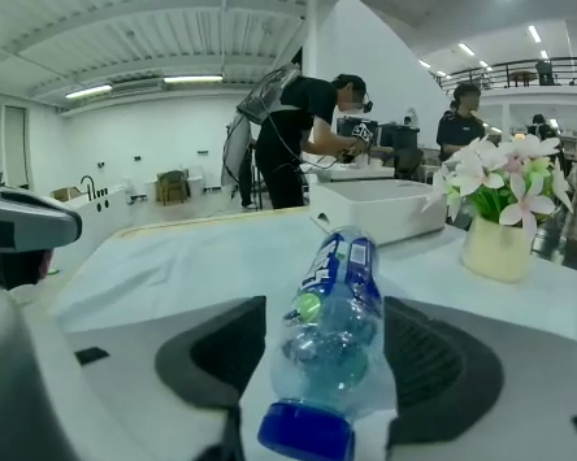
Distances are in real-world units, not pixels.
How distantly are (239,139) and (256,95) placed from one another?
9.52 inches

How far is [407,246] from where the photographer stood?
30.4cm

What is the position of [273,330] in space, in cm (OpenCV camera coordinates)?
(-1.6, 9.5, 18.1)

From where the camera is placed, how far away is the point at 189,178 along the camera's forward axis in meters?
4.513

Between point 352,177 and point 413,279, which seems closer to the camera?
point 413,279

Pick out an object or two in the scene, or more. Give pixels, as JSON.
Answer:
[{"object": "bottle", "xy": [329, 323]}]

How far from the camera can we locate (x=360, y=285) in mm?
135

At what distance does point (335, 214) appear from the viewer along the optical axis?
327 mm

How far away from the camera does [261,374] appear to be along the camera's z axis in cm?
13.9

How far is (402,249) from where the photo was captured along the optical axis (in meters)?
0.294

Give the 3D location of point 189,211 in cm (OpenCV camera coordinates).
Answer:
(-176.2, -31.3, 336.4)

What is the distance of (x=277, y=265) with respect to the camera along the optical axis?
0.950ft

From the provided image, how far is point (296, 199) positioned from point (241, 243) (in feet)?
2.427

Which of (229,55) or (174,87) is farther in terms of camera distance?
(174,87)

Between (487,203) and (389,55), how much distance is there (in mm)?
3937

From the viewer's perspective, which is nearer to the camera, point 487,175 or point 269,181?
point 487,175

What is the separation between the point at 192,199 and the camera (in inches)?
168.13

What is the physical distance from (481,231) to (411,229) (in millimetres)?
129
